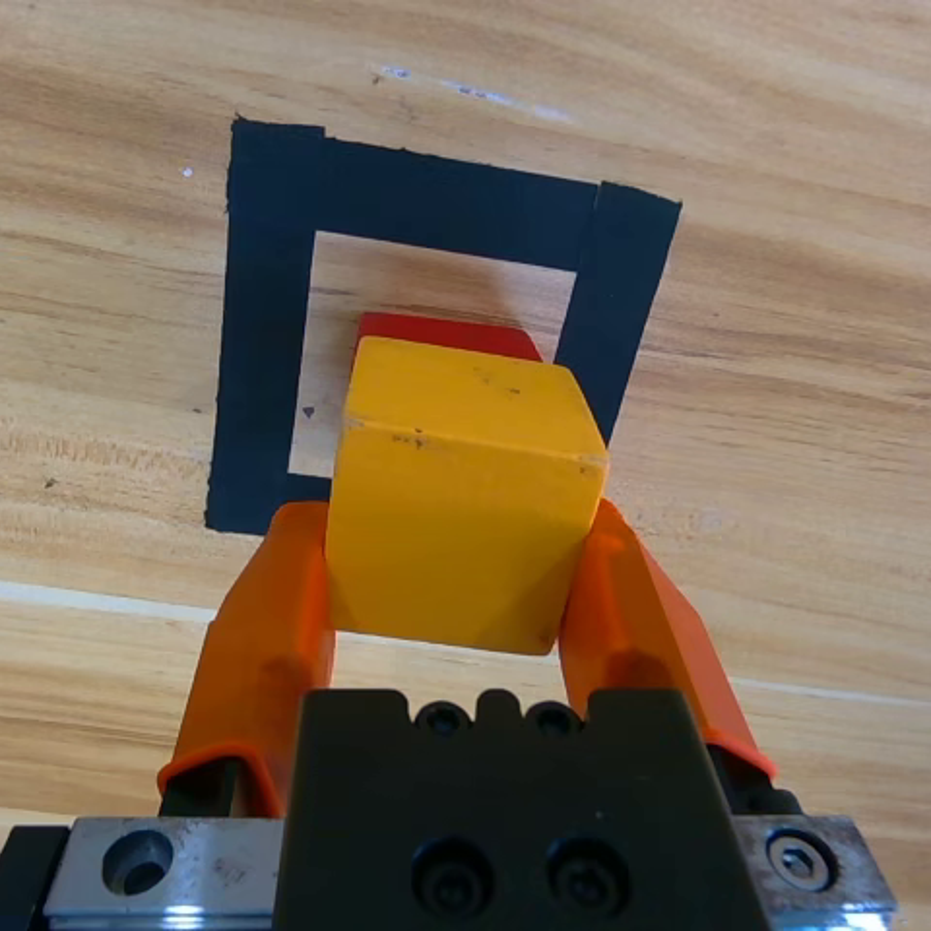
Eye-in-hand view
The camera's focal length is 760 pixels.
- Hey, how wide's the yellow cube? Reply in plain English.
- 40 millimetres, roughly.
